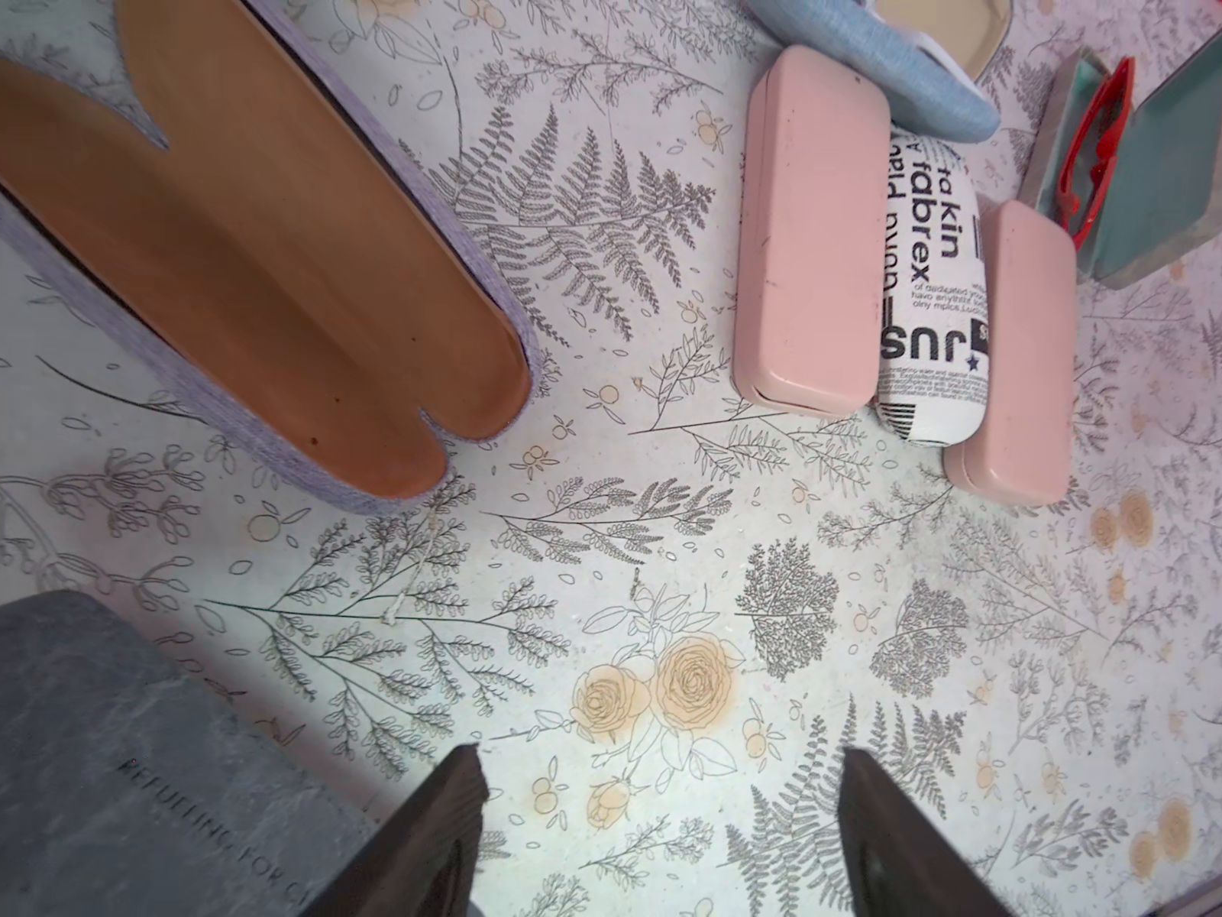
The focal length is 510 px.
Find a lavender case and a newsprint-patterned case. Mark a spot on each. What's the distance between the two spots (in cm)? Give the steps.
Lavender case: pixel (236, 262), depth: about 17.4 cm
Newsprint-patterned case: pixel (935, 277), depth: about 26.4 cm
Gap in the image plane: about 28.5 cm
Depth gap = 26.4 - 17.4 = 9.0 cm
Distance = sqrt(gap in the image plane^2 + depth gap^2) = sqrt(28.5^2 + 9.0^2) = 29.9 cm
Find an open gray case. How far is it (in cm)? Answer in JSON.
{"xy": [1165, 158], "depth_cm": 33.8}
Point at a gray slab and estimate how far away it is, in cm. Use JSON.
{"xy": [77, 754], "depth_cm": 11.6}
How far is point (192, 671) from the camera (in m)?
0.169
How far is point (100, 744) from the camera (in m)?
0.121
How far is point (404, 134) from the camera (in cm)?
20.7
